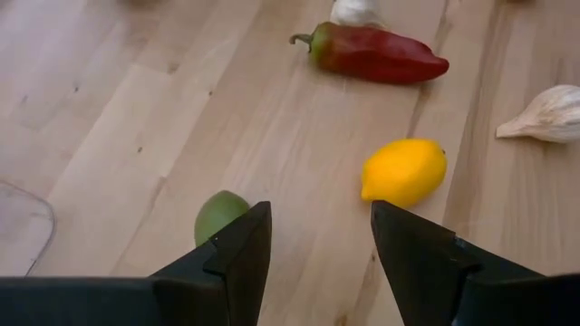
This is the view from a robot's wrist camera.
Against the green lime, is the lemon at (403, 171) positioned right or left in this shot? right
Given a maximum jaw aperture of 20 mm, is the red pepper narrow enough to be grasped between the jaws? nope
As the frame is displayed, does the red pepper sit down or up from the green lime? up
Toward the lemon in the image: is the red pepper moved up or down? down
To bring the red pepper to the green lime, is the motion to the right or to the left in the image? left
